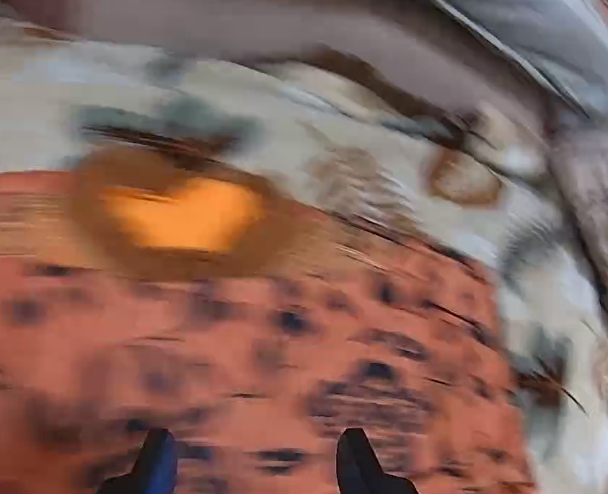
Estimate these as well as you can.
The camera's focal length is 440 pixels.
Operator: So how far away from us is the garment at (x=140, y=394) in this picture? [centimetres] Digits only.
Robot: 19
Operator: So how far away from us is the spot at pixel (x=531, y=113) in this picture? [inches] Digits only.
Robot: 23
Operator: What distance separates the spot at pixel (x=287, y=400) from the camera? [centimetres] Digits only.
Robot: 22
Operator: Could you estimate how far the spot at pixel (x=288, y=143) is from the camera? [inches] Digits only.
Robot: 15
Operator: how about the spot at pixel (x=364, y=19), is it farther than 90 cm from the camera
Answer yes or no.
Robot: no
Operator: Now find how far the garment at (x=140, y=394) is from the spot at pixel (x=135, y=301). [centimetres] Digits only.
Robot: 5
